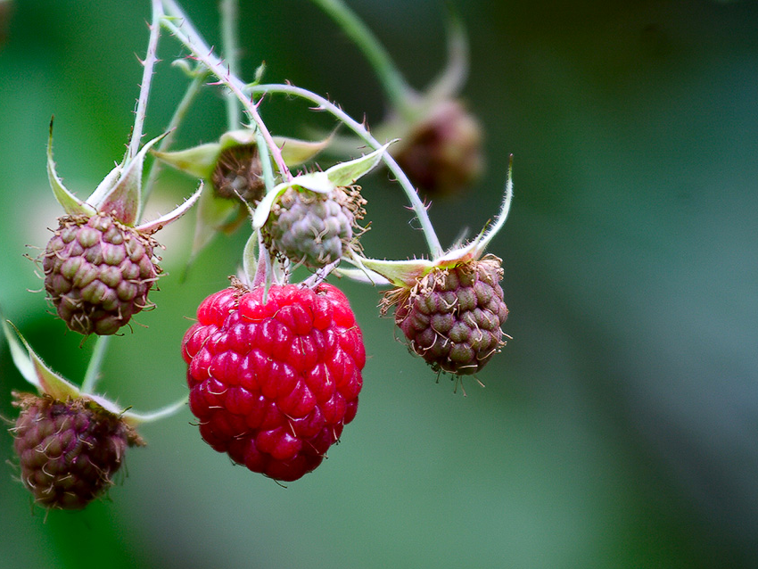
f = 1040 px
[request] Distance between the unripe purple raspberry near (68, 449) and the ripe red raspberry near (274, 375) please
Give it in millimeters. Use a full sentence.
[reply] The distance of the unripe purple raspberry near (68, 449) from the ripe red raspberry near (274, 375) is about 22 mm.
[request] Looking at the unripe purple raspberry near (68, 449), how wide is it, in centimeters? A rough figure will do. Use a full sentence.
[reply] The true width of the unripe purple raspberry near (68, 449) is 1 cm.
